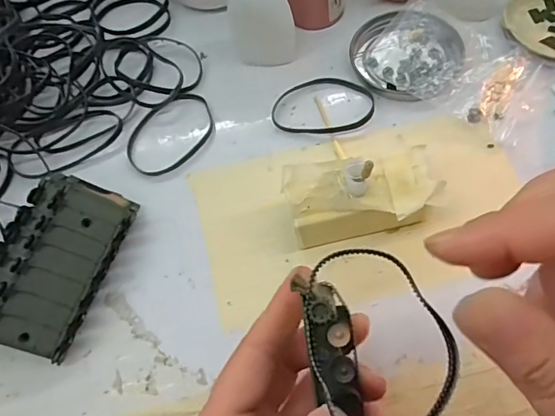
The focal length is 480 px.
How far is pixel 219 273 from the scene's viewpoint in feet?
0.936

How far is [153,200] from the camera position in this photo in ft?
1.029

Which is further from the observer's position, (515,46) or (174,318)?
(515,46)

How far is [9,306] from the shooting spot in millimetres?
266

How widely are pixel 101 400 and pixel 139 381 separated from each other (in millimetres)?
21

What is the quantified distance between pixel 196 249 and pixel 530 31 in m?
0.283

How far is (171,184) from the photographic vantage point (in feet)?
1.045

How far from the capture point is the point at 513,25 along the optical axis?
33.8cm

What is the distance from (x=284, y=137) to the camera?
323 millimetres

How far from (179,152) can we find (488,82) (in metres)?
0.213

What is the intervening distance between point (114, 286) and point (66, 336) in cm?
3.5

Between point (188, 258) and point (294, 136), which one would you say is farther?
point (294, 136)

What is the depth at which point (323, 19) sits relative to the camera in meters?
0.359

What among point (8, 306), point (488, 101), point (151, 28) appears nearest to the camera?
point (8, 306)

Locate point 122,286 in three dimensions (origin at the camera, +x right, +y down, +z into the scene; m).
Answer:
(-0.089, 0.046, 0.291)

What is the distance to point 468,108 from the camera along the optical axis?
0.984 feet

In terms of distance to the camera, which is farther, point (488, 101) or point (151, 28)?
point (151, 28)

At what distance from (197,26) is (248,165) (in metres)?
0.142

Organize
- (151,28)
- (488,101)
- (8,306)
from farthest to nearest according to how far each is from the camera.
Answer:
1. (151,28)
2. (488,101)
3. (8,306)

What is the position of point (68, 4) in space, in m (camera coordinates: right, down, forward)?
(-0.169, -0.166, 0.411)

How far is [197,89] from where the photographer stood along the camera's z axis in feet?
1.150

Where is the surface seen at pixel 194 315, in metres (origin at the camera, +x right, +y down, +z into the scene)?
(-0.046, 0.060, 0.277)

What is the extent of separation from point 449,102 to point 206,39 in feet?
0.629
